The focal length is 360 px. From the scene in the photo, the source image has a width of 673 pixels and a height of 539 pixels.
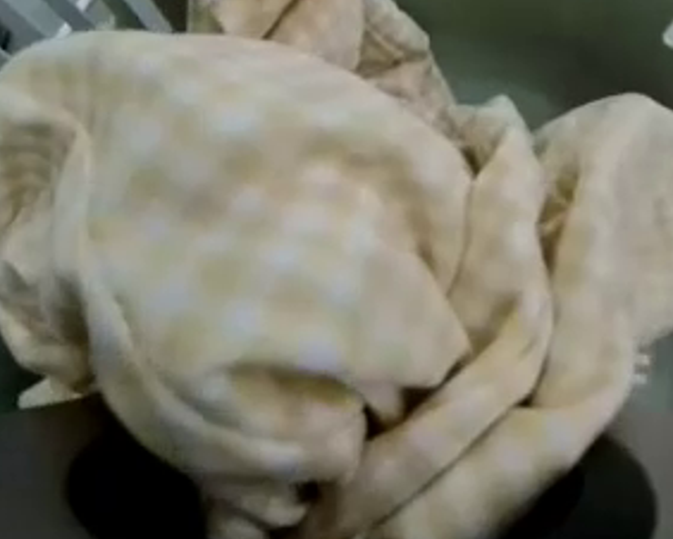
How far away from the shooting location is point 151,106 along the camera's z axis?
0.187 ft

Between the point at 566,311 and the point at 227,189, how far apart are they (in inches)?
2.70

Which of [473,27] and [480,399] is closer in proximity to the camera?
[480,399]

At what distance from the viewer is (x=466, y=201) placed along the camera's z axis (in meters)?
0.073

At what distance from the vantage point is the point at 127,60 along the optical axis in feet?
0.188

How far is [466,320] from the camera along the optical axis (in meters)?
0.072

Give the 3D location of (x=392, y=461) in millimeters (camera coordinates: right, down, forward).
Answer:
(10, 37, 67)

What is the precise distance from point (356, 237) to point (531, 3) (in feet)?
0.324

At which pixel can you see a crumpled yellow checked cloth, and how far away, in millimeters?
(309, 268), 61 millimeters

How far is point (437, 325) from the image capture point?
6.9 cm

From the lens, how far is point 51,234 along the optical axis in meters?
0.064

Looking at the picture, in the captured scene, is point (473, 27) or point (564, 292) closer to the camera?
point (564, 292)

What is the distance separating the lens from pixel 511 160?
0.237ft

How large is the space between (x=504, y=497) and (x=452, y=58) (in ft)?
0.404

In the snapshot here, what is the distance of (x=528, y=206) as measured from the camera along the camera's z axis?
0.070 meters

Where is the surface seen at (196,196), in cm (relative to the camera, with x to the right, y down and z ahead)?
(-2.4, -1.2, 5.9)

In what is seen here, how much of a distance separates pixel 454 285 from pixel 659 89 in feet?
0.330
